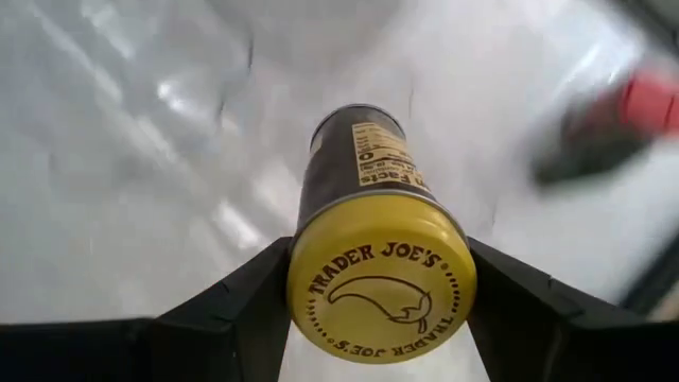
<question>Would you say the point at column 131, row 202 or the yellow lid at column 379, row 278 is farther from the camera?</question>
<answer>point at column 131, row 202</answer>
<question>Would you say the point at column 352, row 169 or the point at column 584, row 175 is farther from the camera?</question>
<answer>point at column 584, row 175</answer>
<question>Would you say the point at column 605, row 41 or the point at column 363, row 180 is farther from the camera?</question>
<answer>point at column 605, row 41</answer>
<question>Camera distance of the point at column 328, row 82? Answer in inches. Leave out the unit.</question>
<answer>14.7</answer>
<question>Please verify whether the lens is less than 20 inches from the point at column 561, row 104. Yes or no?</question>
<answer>yes</answer>
